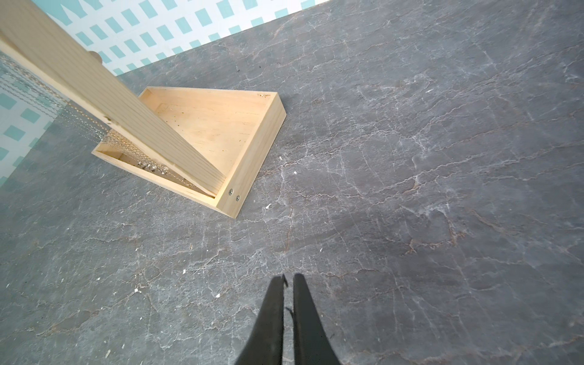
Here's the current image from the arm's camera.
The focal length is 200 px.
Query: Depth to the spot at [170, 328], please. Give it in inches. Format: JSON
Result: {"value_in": 8.0}
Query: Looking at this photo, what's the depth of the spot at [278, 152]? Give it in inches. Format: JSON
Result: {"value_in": 10.5}
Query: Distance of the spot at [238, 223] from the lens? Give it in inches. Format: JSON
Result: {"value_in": 9.3}
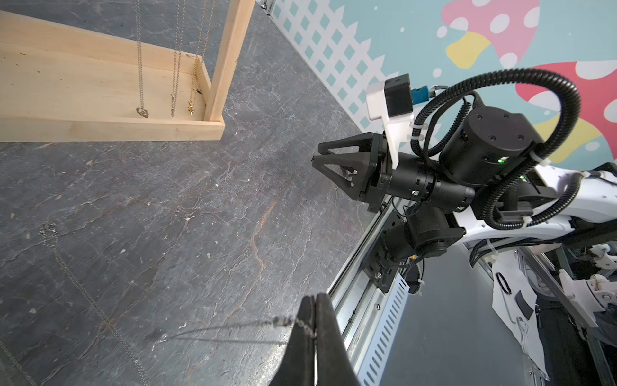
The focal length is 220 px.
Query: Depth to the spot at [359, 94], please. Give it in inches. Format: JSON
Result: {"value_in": 27.7}
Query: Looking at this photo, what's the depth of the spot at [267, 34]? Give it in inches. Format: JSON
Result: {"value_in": 24.9}
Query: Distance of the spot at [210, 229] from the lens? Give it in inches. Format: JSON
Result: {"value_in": 11.8}
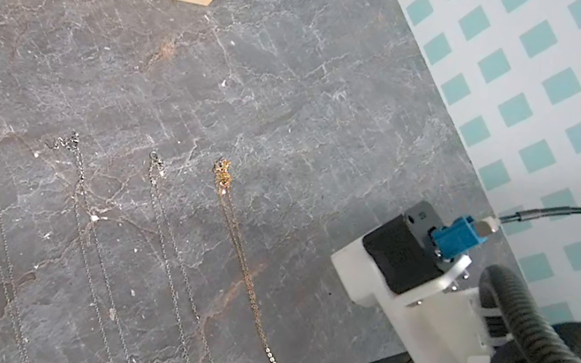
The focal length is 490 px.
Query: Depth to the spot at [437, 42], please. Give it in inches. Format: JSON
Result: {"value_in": 31.5}
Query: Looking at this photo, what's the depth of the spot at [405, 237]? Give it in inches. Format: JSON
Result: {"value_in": 10.0}
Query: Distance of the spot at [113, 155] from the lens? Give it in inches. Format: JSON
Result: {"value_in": 11.7}
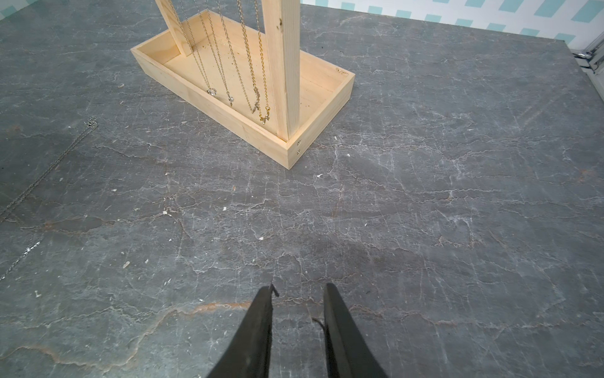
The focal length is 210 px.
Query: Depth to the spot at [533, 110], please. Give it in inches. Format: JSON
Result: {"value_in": 12.4}
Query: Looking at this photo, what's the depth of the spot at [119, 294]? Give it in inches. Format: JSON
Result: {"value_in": 7.6}
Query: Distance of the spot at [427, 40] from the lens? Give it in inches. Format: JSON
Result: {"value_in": 16.0}
